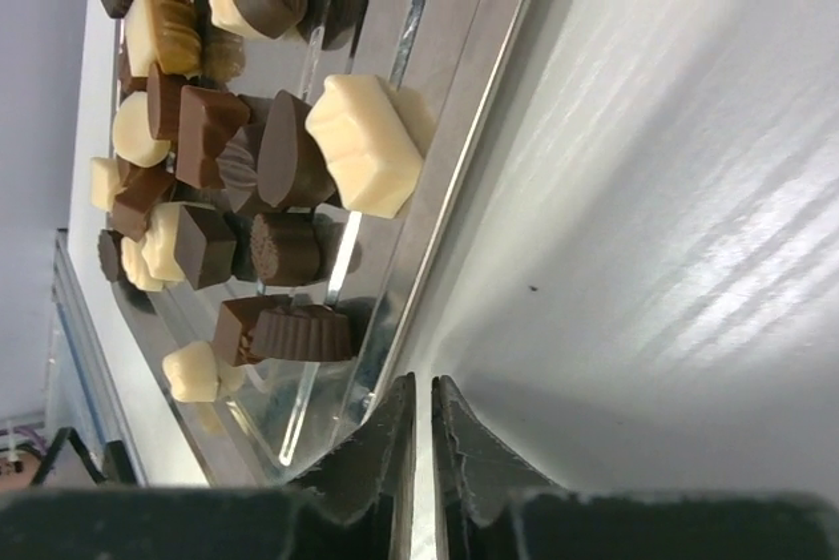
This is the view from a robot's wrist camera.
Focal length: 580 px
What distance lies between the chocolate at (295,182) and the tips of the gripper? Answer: My estimate: 68 mm.
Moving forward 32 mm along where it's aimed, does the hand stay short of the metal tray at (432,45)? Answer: yep
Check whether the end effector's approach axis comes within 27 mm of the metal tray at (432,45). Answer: nope
